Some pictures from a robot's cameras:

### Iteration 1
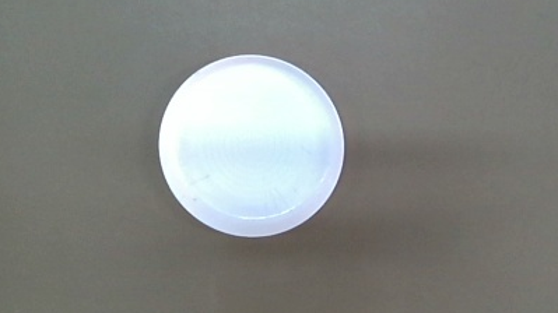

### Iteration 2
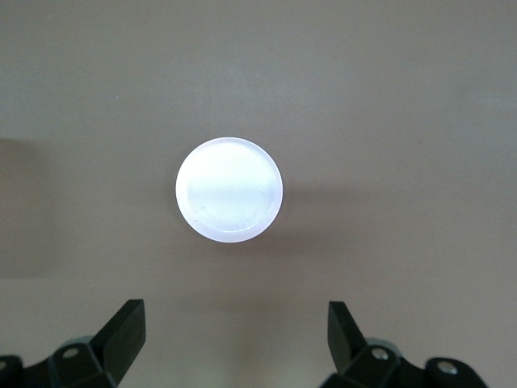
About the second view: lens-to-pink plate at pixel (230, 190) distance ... 54.6 centimeters.
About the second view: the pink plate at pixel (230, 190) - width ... 18.5 centimeters.
